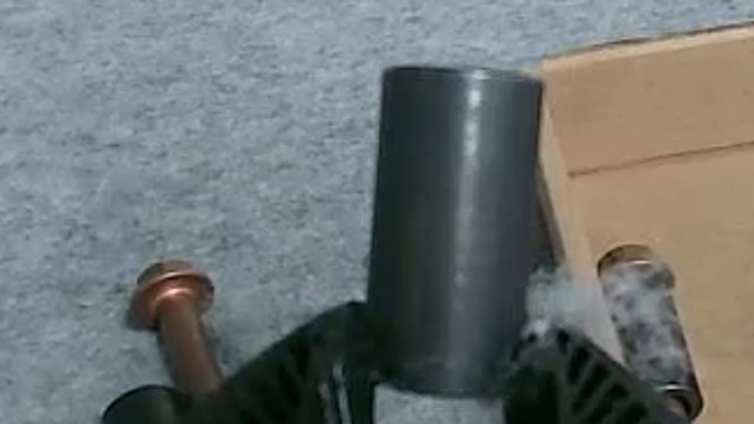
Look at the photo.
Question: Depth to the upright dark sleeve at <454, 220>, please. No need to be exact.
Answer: 12 centimeters.

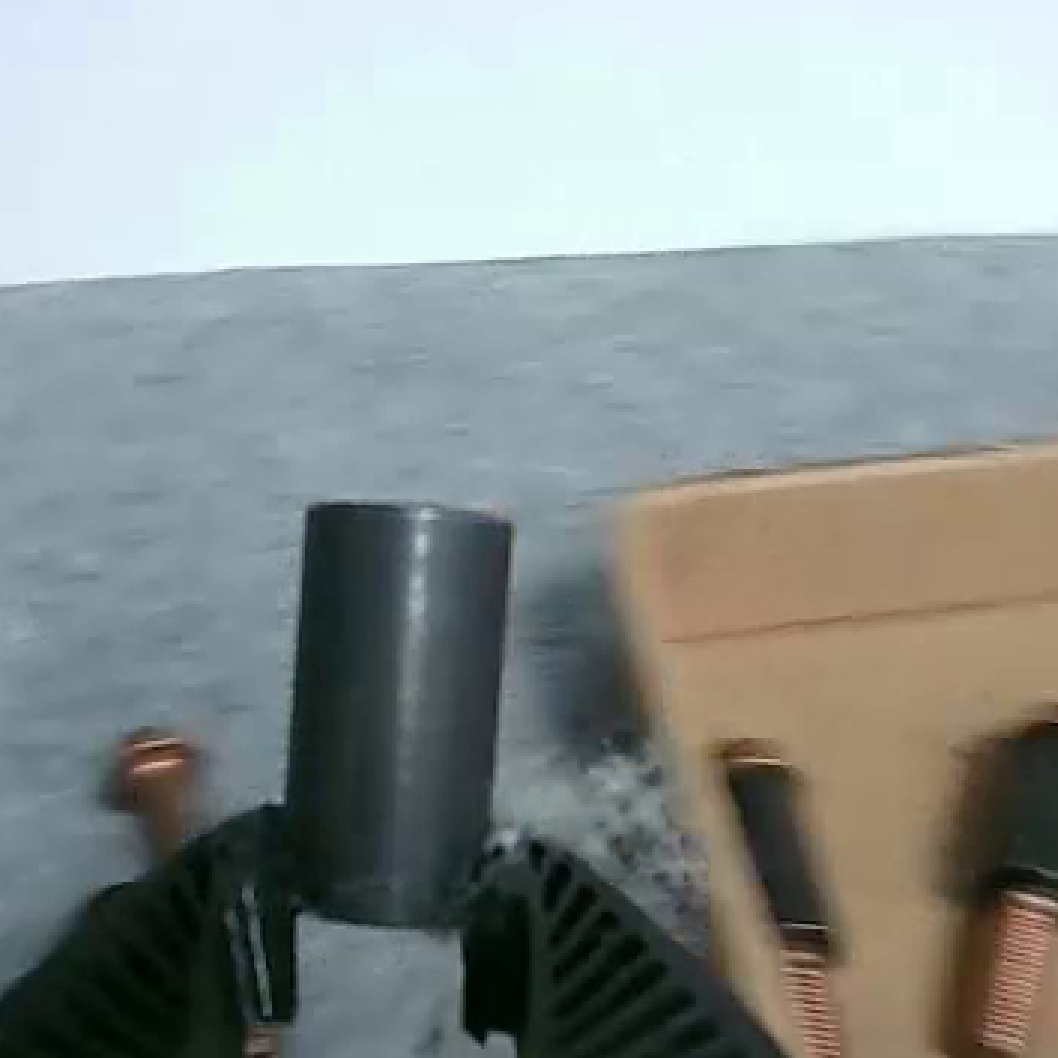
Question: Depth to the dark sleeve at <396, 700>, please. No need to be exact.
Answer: 12 centimeters.

